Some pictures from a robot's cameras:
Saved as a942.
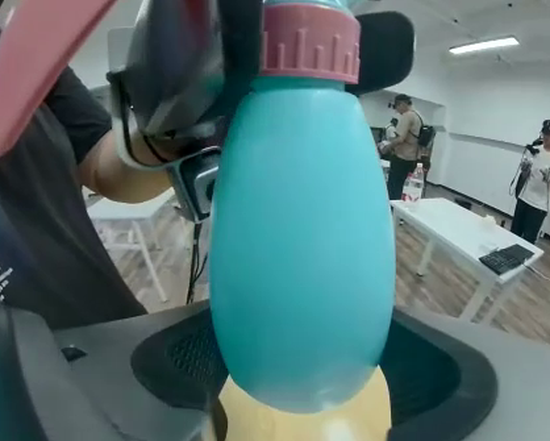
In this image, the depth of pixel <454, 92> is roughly 327.1 centimeters.
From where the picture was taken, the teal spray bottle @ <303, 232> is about 7.8 centimeters away.
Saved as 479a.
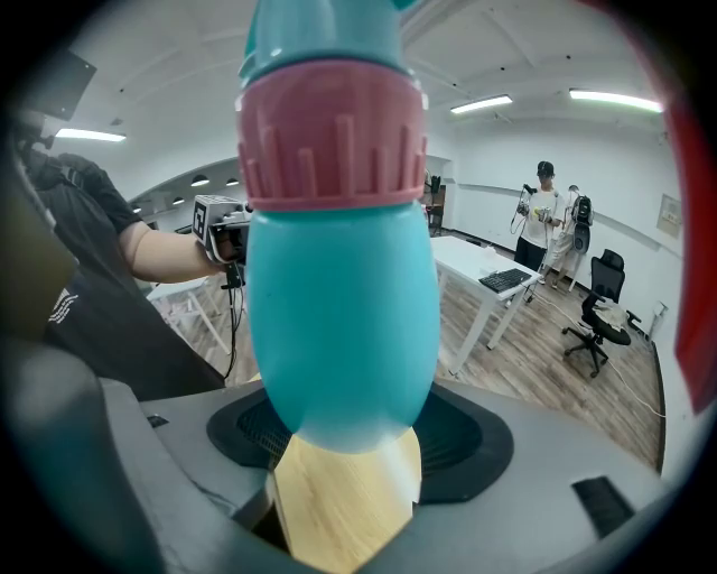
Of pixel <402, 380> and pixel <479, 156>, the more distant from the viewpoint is pixel <479, 156>.
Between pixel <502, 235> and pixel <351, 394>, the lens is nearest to pixel <351, 394>.
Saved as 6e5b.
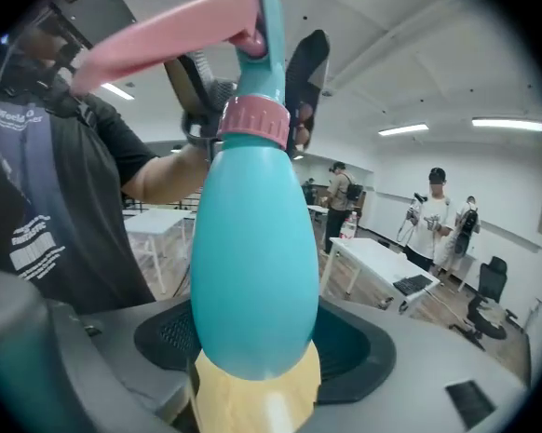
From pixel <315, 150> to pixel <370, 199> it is 318.9 centimeters.
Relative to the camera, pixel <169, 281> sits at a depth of 143.6 centimeters.
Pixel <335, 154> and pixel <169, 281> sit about 538.4 centimeters from each other.
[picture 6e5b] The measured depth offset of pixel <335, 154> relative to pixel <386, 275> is 352.9 centimeters.
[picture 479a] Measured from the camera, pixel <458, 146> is 386.4 centimeters away.
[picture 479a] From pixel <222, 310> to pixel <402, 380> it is 275.6 centimeters.
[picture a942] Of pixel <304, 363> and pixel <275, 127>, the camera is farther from pixel <304, 363>.
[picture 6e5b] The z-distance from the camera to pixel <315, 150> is 417.3 centimeters.
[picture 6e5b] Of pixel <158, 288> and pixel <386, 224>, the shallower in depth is pixel <158, 288>.
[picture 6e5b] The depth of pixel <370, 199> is 521.8 centimeters.
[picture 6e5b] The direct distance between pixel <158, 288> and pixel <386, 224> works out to 649.7 centimeters.
